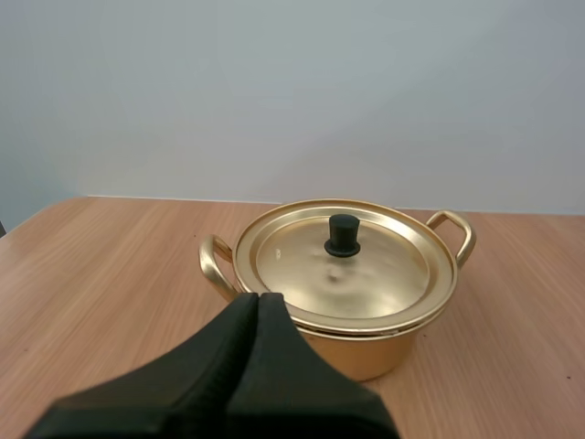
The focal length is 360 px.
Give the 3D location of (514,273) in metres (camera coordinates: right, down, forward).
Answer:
(0.229, 0.059, 0.375)

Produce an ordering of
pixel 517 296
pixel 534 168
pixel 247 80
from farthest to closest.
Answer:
pixel 534 168 → pixel 247 80 → pixel 517 296

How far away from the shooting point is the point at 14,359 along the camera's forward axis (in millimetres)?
268

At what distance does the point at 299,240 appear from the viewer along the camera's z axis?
28.9 centimetres

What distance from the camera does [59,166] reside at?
48.6 cm

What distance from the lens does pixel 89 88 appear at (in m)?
0.431

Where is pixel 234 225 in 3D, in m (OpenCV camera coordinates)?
(-0.081, 0.009, 0.449)

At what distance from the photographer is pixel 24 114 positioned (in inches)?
17.73

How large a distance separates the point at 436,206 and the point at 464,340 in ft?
0.789

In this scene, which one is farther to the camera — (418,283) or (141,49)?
(141,49)

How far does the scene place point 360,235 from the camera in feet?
0.964

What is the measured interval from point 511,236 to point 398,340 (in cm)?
30.2

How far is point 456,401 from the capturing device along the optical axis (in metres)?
0.246

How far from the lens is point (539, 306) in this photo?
0.332m

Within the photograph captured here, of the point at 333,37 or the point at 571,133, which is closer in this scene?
the point at 333,37

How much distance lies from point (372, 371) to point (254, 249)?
0.409 ft

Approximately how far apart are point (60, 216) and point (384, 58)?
448 millimetres

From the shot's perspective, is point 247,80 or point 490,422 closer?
point 490,422

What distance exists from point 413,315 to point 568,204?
410 millimetres

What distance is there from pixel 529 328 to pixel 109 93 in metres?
0.517

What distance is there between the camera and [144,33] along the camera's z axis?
399 millimetres

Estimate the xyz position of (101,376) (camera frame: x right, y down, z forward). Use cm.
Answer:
(-14.5, 11.5, 25.7)

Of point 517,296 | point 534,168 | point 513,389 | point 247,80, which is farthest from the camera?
point 534,168
